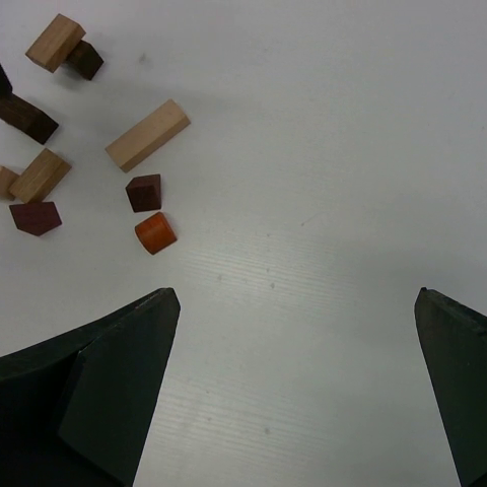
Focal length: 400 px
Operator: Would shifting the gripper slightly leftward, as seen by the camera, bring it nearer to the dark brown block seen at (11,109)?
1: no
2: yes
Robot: 2
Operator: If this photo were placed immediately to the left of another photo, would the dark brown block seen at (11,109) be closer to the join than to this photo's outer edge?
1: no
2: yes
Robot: 1
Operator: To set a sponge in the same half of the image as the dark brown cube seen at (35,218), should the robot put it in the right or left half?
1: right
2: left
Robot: 2
